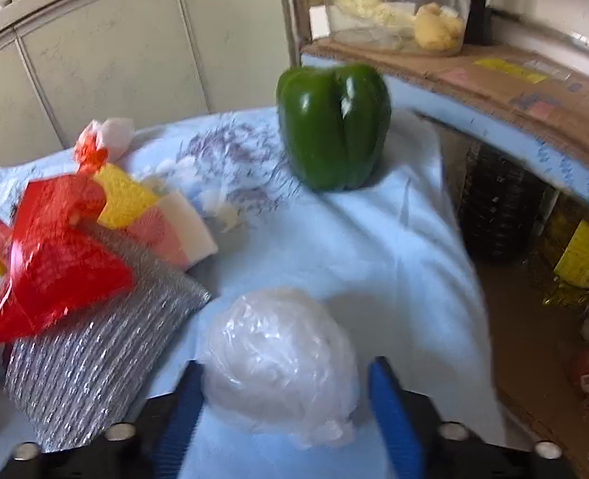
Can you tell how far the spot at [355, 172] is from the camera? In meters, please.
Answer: 0.216 m
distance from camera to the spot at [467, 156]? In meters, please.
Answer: 0.567 m
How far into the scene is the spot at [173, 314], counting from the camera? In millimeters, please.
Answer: 170 mm
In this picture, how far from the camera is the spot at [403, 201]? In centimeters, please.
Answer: 21.2 cm
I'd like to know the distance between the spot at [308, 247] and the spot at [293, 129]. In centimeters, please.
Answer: 7.6 cm
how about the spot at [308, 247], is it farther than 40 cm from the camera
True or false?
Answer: false
